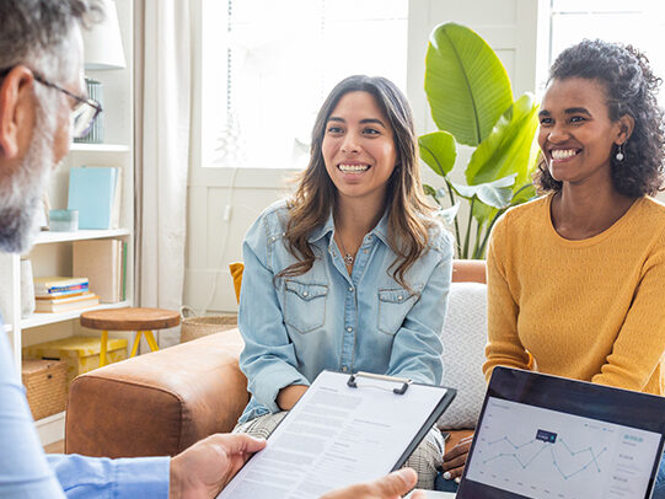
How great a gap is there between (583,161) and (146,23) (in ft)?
9.17

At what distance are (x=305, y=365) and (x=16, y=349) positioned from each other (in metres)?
1.70

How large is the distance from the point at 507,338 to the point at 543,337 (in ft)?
0.37

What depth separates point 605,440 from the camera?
118cm

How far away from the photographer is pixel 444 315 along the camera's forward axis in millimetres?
1999

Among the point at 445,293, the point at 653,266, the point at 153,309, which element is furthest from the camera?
the point at 153,309

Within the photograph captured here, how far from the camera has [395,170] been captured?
2.07 metres

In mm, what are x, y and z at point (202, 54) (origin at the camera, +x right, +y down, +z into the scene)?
(-603, -902, 4166)

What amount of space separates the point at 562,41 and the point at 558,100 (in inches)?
87.2

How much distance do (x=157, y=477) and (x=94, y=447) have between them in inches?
35.5

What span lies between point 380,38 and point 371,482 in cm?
339

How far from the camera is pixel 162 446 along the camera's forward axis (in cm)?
187

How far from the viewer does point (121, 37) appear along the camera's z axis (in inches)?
150

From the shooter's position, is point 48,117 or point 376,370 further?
point 376,370

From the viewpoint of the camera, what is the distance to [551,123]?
5.79ft

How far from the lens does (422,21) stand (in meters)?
3.85

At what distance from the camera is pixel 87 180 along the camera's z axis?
150 inches

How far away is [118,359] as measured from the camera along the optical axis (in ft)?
12.7

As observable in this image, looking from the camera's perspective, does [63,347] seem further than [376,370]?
Yes

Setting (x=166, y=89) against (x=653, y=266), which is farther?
(x=166, y=89)

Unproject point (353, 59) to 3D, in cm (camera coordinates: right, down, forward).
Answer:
(10, -88, 415)

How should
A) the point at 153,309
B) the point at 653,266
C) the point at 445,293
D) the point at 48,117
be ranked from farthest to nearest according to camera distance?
the point at 153,309 → the point at 445,293 → the point at 653,266 → the point at 48,117

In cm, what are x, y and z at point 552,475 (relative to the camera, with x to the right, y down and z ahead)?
(29, 30, 120)
